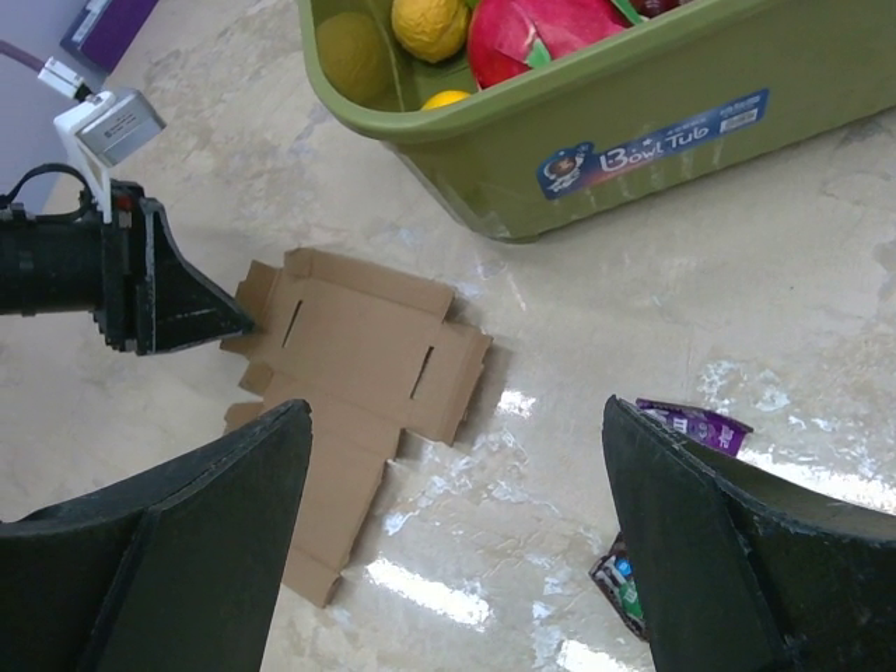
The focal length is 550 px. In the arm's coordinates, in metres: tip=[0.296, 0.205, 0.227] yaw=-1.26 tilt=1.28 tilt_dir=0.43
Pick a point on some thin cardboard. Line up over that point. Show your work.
Thin cardboard: pixel (356, 339)
Spot straight below the gripper: (585, 493)
Error right in the picture: about -0.161 m
Error up in the picture: about 0.118 m
Picture right, in the arm's axes = (cos(yaw), sin(yaw)) = (cos(-1.26), sin(-1.26)) = (0.306, -0.952)
Picture up, in the arm's axes = (-sin(yaw), cos(yaw)) = (0.952, 0.306)
Move = error right * picture right + error up * picture up = -0.161 * (0.306, -0.952) + 0.118 * (0.952, 0.306) = (0.063, 0.189) m
Goal = tip + move = (0.296, 0.205) + (0.063, 0.189) = (0.359, 0.394) m
Length of the move = sqrt(0.063^2 + 0.189^2) = 0.199 m
Lined up already (within 0.02 m)? 0.199 >= 0.02, so no
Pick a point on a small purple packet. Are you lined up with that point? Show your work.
Small purple packet: pixel (720, 433)
Spot straight below the gripper: (585, 493)
Error right in the picture: about 0.078 m
Error up in the picture: about 0.026 m
Picture right, in the arm's axes = (cos(yaw), sin(yaw)) = (cos(-1.26), sin(-1.26)) = (0.306, -0.952)
Picture up, in the arm's axes = (-sin(yaw), cos(yaw)) = (0.952, 0.306)
Move = error right * picture right + error up * picture up = 0.078 * (0.306, -0.952) + 0.026 * (0.952, 0.306) = (0.049, -0.066) m
Goal = tip + move = (0.296, 0.205) + (0.049, -0.066) = (0.345, 0.139) m
Length of the move = sqrt(0.049^2 + (-0.066)^2) = 0.082 m
Lined up (within 0.02 m)? 0.082 >= 0.02, so no
